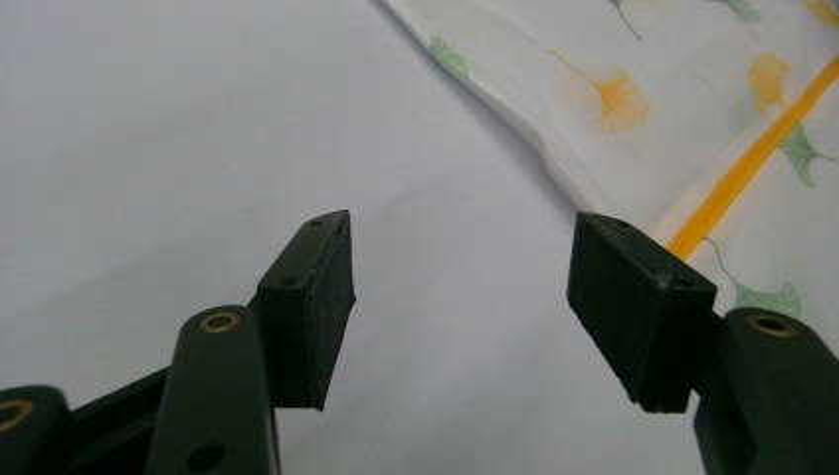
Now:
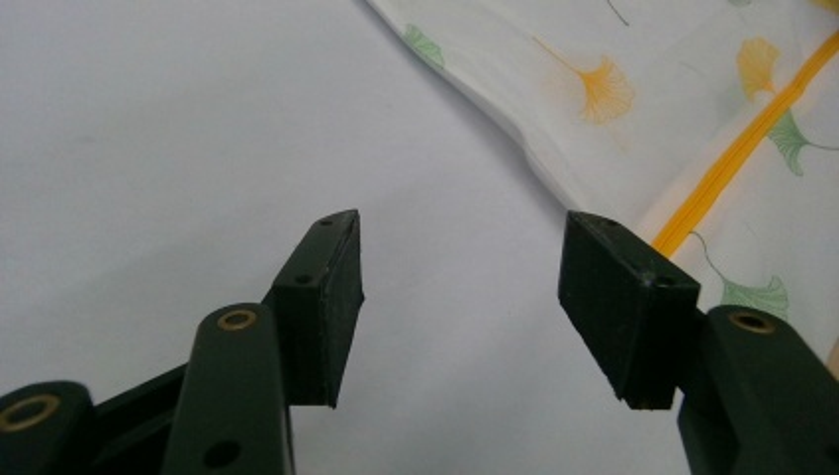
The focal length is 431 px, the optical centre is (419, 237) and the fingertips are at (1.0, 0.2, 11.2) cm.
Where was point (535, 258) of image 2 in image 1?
[549, 260]
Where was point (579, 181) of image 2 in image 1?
[597, 187]
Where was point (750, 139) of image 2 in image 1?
[762, 150]
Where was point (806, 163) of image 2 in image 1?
[817, 174]
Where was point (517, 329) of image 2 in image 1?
[526, 331]
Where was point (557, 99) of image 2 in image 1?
[574, 109]
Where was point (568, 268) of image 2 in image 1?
[578, 269]
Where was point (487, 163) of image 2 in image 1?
[507, 168]
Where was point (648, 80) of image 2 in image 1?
[661, 92]
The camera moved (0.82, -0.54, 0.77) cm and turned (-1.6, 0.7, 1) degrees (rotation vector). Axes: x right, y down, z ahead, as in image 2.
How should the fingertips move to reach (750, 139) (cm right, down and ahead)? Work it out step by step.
Same point in image 1: (762, 150)
Lens distortion: small
Corrected for the turn = (762, 150) rotated by (1.6, -0.7, -1) degrees = (754, 132)
Parallax in y = 132 − 139 = -7 px, too small to triangulate
Depth by eye ≈ 24.8 cm
Right of the camera ≈ 19.3 cm
Down from the camera ≈ -5.7 cm
From the fingertips = (right, down, depth) − fingertips = (19.3, -5.7, 24.8) − (1.0, 0.2, 11.2) = (18.3, -5.9, 13.6) cm
Is that point where the fingertips would close? no
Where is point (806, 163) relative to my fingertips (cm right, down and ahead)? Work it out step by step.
Same point in image 1: (817, 174)
Lens distortion: small
Corrected for the turn = (817, 174) rotated by (1.6, -0.7, -1) degrees = (808, 156)
Parallax in y = 156 − 163 = -7 px, too small to triangulate
Depth by eye ≈ 25.4 cm
Right of the camera ≈ 23.0 cm
Down from the camera ≈ -4.4 cm
From the fingertips = (right, down, depth) − fingertips = (23.0, -4.4, 25.4) − (1.0, 0.2, 11.2) = (22.0, -4.6, 14.2) cm
Is that point where the fingertips would close? no
